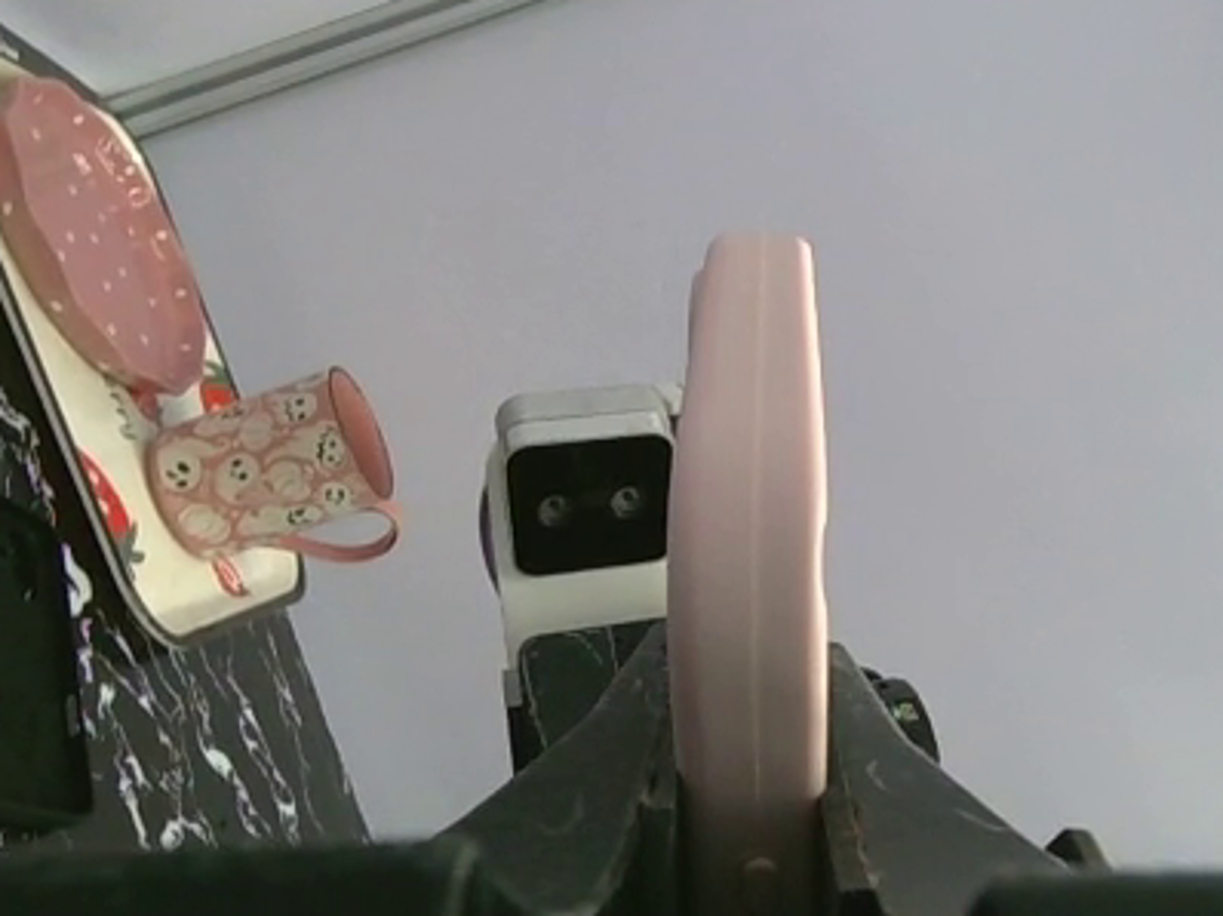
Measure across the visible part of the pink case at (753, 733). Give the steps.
True span ≈ 1.2 cm
Opposite edges: (677, 733), (825, 733)
Apparent span = 825 − 677 = 148 px
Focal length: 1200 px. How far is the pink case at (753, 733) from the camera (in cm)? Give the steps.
Depth = focal length × true span ÷ apparent span = 1200 × 1.2 ÷ 148 = 9.7 cm
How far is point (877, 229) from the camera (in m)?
0.939
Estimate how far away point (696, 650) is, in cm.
9.5
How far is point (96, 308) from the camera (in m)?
0.683
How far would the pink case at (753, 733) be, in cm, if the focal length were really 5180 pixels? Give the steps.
Depth = focal length × true span ÷ apparent span = 5180 × 1.2 ÷ 148 = 42.0 cm
